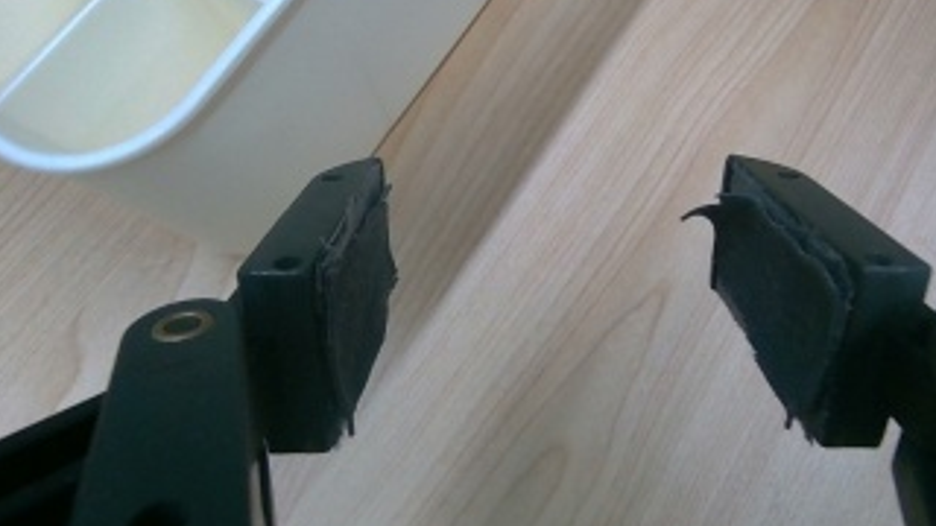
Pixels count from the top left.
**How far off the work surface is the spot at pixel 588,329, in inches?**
0.0

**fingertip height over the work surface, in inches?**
2.5

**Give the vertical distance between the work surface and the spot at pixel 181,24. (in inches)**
1.2

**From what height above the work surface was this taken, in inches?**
6.7

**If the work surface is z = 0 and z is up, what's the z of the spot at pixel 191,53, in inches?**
0.8

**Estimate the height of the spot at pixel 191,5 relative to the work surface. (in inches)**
1.3

